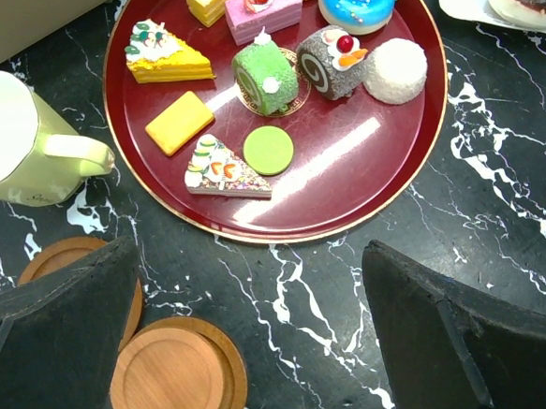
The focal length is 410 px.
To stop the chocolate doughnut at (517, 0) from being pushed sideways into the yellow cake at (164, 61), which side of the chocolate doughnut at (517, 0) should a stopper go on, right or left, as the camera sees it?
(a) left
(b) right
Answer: (a)
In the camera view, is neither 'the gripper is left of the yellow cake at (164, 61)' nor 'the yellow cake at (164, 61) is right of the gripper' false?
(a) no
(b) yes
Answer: (a)
